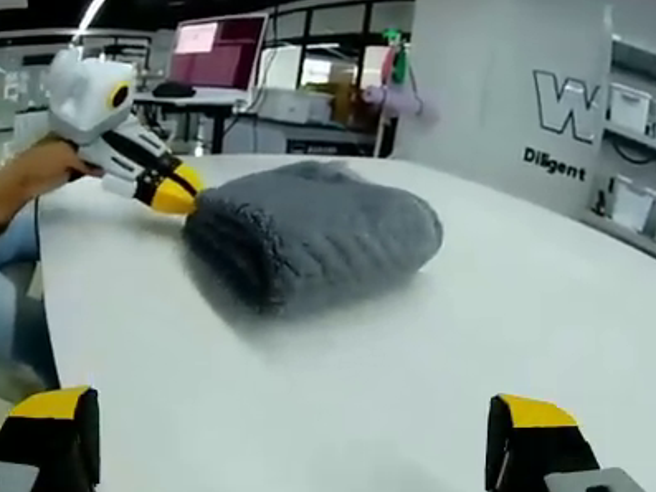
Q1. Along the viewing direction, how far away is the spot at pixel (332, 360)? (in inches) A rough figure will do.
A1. Around 8 in

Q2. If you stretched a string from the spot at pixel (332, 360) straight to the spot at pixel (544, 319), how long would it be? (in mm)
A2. Around 218 mm

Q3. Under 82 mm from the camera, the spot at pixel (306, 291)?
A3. No

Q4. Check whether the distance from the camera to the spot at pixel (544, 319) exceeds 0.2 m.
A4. Yes

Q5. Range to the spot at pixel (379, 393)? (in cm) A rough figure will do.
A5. Around 17 cm

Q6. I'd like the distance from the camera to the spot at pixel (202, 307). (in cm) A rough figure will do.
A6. Around 21 cm

